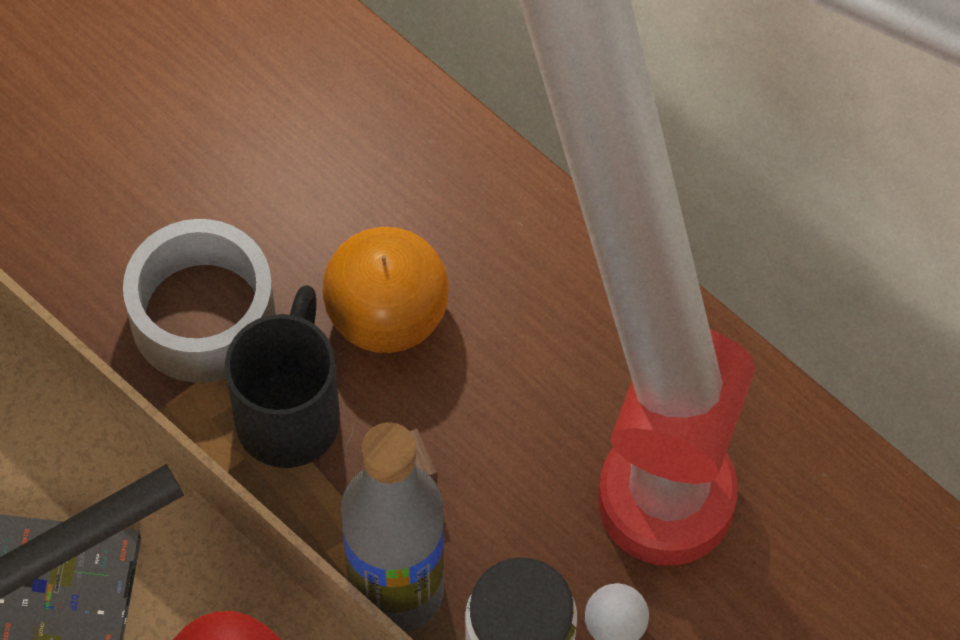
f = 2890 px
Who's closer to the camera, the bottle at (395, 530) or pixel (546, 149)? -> The bottle at (395, 530)
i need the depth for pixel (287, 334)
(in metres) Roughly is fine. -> Approximately 1.8 m
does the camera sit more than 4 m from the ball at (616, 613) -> No
